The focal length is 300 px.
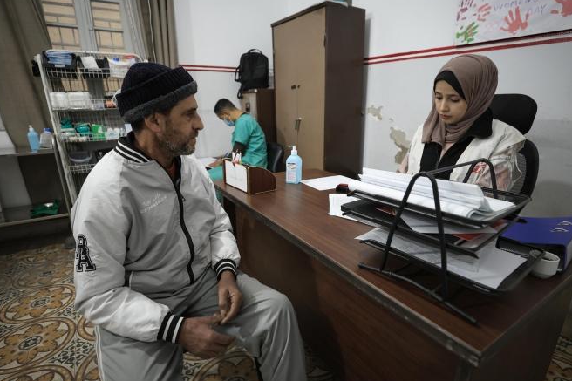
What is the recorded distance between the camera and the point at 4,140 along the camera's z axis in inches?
118

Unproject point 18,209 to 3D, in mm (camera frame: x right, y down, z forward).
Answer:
(-2562, 189, 3005)

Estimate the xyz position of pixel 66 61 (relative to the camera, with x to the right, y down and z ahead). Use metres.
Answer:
(-1.88, -1.11, 2.70)

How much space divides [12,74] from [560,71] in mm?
4265

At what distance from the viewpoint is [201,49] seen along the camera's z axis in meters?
3.75

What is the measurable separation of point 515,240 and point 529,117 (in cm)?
83

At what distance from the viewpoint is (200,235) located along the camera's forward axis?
1.25 metres

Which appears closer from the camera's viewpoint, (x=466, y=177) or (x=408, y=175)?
(x=408, y=175)

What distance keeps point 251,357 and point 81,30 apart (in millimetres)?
3549

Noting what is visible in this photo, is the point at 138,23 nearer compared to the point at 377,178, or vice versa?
the point at 377,178

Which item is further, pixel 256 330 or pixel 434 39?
pixel 434 39

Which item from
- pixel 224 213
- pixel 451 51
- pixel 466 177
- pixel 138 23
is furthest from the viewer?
pixel 138 23

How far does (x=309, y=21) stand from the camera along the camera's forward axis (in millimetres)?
2939

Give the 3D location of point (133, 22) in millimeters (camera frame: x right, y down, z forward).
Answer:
(-1602, -1777, 3306)

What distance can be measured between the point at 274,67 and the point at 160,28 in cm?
129

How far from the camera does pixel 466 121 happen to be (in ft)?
4.55

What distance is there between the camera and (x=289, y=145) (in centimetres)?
367

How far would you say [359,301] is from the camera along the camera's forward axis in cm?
102

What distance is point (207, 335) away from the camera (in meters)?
0.97

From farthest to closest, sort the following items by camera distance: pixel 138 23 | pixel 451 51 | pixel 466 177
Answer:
pixel 138 23 → pixel 451 51 → pixel 466 177

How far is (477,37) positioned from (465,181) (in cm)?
163

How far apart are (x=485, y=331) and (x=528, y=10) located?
2.16 meters

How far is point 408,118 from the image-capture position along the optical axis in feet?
9.00
